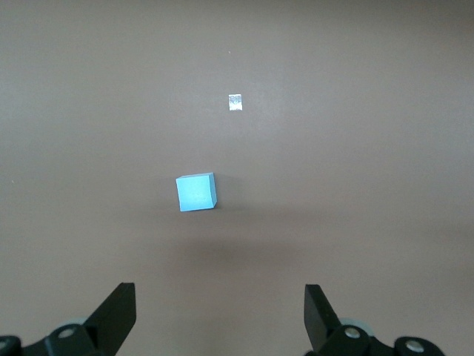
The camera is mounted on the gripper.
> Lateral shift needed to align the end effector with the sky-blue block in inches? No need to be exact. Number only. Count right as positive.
-3
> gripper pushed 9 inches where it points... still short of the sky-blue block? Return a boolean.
True
